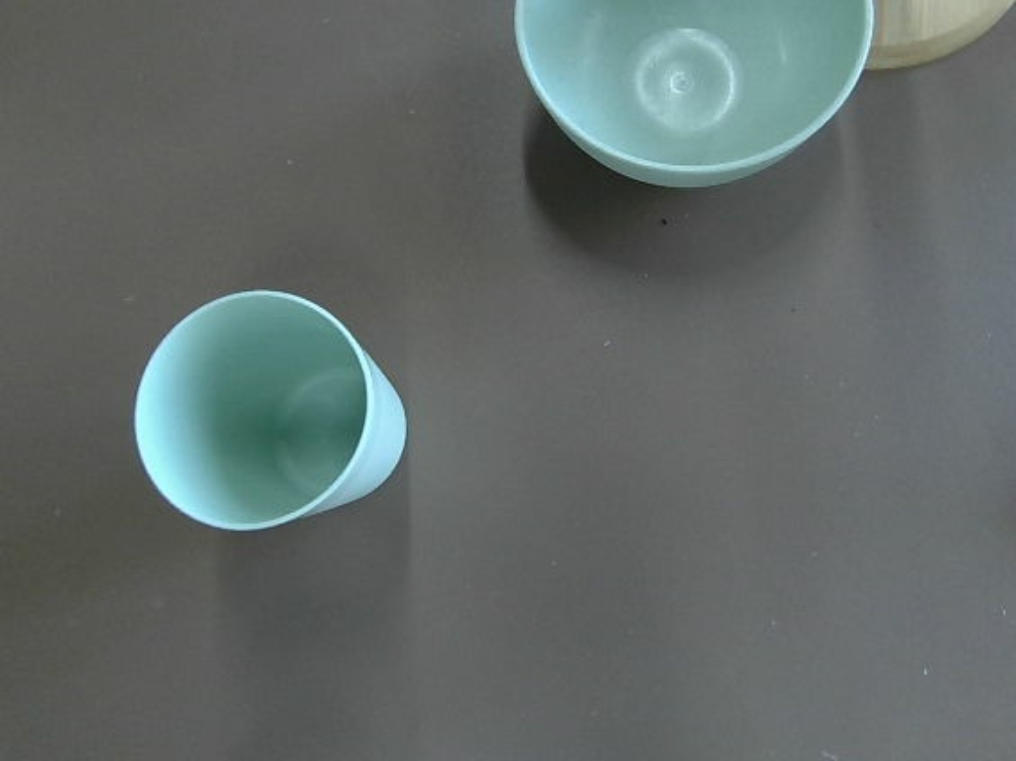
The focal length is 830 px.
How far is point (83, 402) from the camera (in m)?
0.355
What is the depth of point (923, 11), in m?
0.360
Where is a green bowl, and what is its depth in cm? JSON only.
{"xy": [693, 31], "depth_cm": 36.4}
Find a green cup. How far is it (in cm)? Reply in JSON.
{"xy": [270, 423], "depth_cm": 33.9}
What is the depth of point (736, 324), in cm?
34.4
